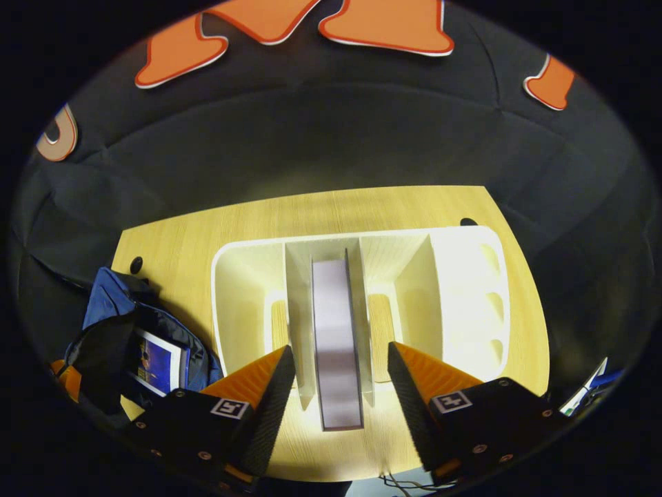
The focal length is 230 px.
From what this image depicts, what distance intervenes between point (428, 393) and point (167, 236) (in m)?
0.612

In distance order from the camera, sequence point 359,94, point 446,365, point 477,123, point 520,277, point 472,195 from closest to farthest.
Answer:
point 446,365, point 359,94, point 477,123, point 520,277, point 472,195

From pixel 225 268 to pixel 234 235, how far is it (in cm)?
22.1

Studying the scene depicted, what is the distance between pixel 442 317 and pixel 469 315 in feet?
0.134

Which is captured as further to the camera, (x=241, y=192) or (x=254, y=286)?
(x=241, y=192)

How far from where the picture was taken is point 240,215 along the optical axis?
463 millimetres

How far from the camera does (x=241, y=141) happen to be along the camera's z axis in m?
0.279

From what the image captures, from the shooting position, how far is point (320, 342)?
0.446 feet

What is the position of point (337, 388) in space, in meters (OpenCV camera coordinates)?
(0.004, 0.106, 0.119)

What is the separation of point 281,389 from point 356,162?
1.304ft

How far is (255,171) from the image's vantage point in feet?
1.205

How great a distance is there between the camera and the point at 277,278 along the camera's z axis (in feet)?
1.033

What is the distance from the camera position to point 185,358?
282 mm

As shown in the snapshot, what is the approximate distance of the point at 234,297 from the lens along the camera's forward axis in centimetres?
27.1

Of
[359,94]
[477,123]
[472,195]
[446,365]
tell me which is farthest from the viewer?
[472,195]

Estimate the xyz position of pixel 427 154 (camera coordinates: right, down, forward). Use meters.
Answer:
(0.184, -0.205, 0.360)

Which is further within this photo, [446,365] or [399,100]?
[399,100]

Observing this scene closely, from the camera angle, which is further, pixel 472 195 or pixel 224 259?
pixel 472 195

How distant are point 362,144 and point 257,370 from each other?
367mm

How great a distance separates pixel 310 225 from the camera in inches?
17.62

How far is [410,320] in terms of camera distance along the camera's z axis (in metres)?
0.295

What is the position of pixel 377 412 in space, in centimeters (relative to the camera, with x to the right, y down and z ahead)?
(8.2, 32.5, 27.8)

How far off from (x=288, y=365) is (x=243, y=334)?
178mm
